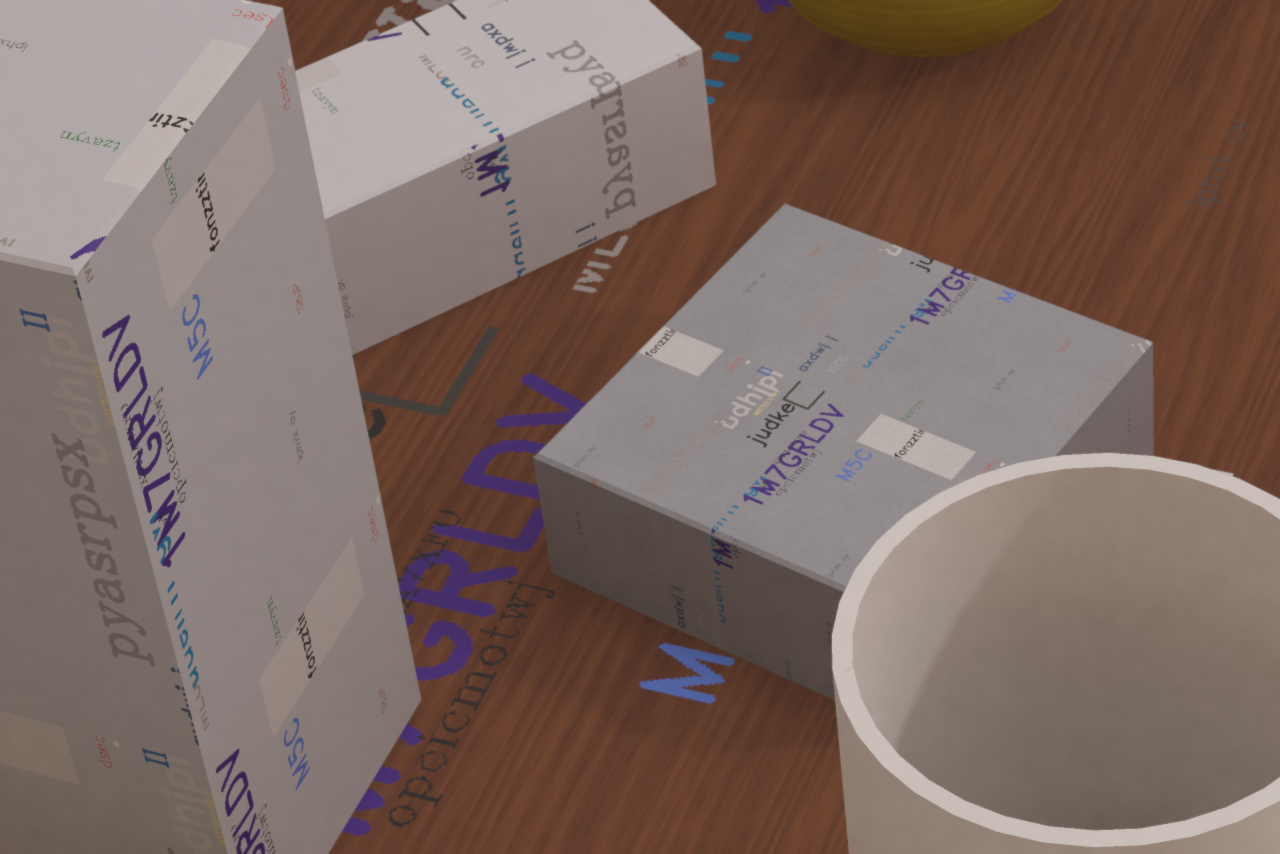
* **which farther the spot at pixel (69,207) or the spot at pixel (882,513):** spot at pixel (882,513)
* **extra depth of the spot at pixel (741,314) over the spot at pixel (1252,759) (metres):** 0.099
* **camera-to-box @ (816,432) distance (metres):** 0.676
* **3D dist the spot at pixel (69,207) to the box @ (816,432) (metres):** 0.180
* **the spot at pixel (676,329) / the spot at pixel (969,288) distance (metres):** 0.055
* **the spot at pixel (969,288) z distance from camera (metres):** 0.700
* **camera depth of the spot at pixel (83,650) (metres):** 0.593
